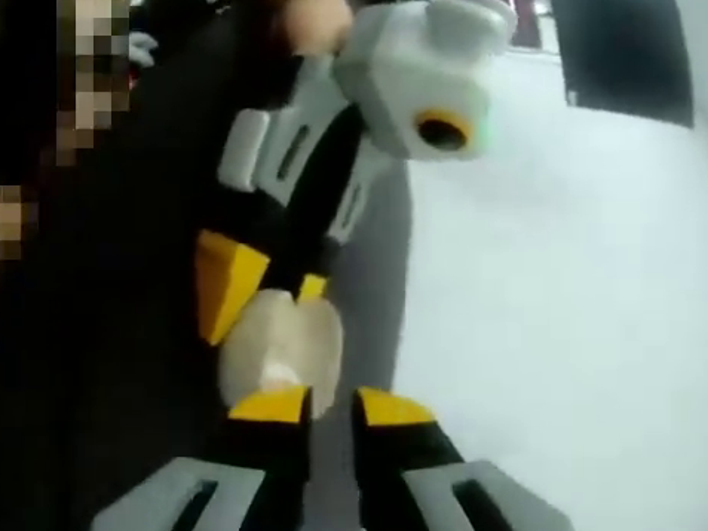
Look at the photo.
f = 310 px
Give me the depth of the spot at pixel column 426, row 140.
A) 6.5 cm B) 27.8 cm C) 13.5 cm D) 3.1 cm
C
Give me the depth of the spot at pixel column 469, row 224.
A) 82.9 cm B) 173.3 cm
A
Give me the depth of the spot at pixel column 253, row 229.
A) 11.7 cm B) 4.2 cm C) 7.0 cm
A
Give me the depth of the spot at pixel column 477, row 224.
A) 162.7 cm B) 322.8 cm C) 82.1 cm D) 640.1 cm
C
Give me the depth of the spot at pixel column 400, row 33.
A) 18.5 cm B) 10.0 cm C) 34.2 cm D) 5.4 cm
B
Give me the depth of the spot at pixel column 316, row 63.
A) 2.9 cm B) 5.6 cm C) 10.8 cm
C
